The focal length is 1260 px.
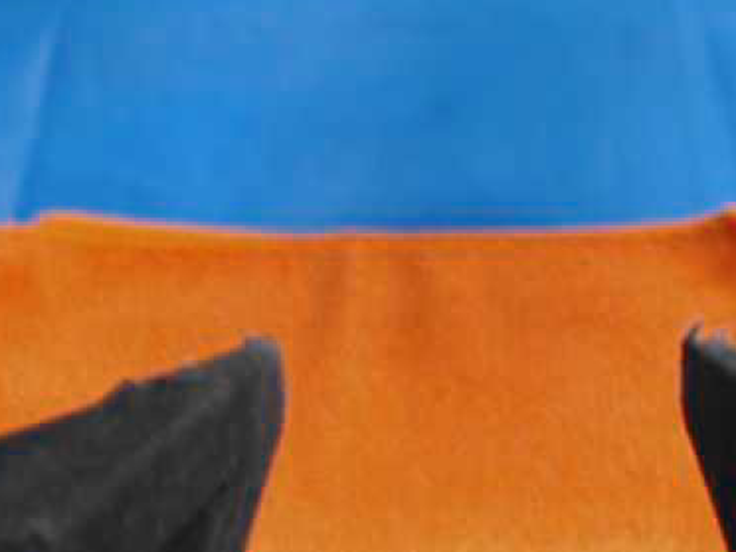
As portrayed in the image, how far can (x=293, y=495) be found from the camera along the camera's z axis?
386 millimetres

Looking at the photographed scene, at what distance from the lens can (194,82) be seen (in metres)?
0.515

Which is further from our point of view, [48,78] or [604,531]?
[48,78]

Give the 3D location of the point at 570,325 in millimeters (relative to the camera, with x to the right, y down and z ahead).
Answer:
(67, 16, 411)

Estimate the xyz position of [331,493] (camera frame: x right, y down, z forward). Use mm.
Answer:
(-11, 67, 384)

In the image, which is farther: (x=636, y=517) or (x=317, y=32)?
(x=317, y=32)

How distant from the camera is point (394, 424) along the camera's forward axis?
0.396 m

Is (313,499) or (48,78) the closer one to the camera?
(313,499)

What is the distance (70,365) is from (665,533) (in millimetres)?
201

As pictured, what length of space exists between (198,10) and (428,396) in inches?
8.94

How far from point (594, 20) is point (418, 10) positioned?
2.89 inches

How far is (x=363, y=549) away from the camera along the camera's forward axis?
371 mm

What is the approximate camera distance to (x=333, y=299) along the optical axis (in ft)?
1.413

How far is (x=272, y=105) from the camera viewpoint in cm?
50.2

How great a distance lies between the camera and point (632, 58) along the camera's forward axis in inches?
19.63

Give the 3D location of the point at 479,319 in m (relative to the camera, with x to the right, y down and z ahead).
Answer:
(0.037, 0.014, 0.417)

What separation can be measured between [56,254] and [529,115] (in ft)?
0.602

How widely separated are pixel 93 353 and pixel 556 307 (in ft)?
0.510

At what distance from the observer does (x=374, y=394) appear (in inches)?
15.90

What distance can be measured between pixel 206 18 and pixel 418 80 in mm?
100

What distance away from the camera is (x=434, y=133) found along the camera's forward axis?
48.3cm
